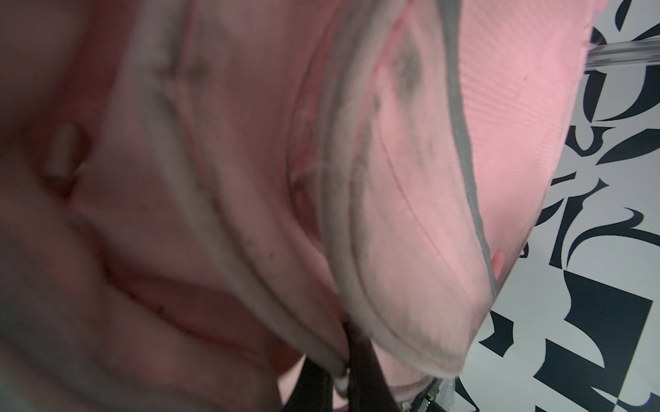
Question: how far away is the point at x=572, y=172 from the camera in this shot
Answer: 560 mm

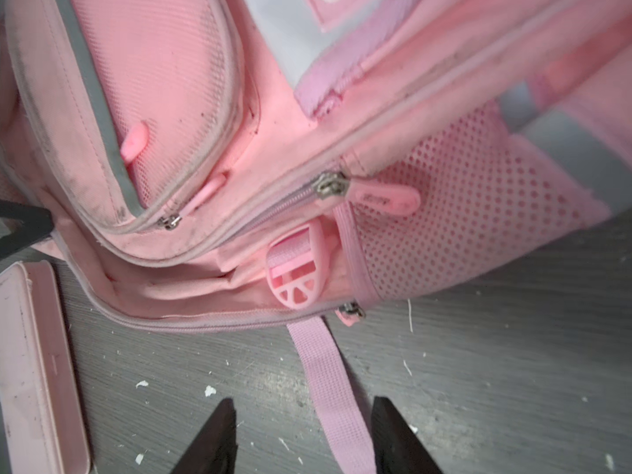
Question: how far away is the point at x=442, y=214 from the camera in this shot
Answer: 108 mm

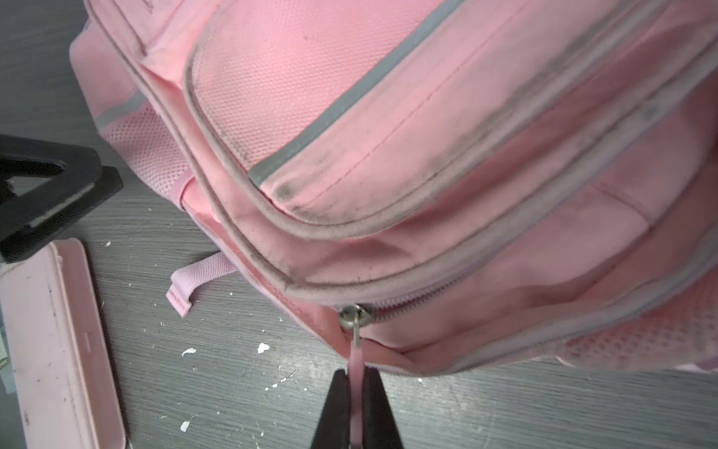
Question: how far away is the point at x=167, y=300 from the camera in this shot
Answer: 251 mm

